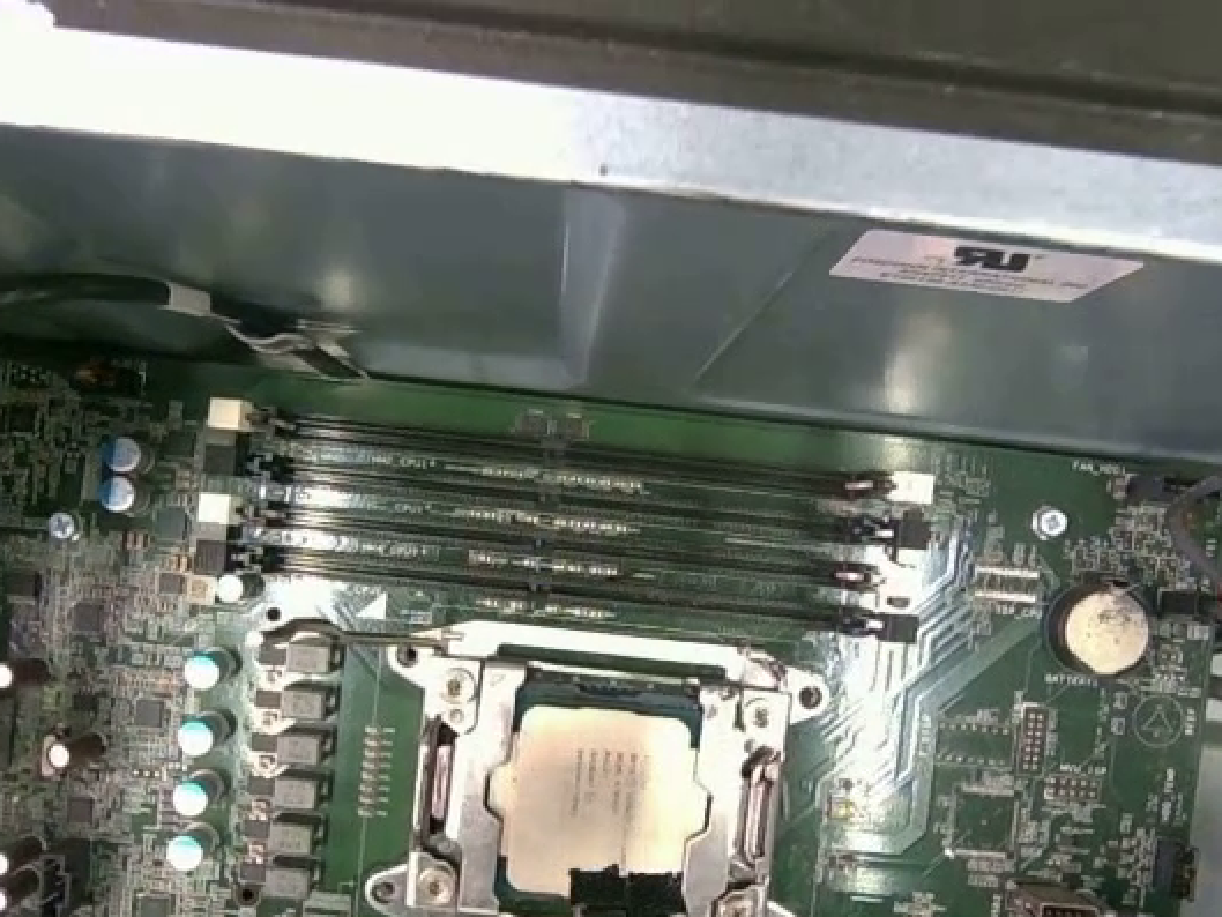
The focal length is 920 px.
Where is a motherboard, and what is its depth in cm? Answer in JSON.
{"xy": [368, 659], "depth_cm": 21.6}
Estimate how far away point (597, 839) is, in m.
0.21
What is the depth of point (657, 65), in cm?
6.4
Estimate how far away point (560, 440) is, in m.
0.21
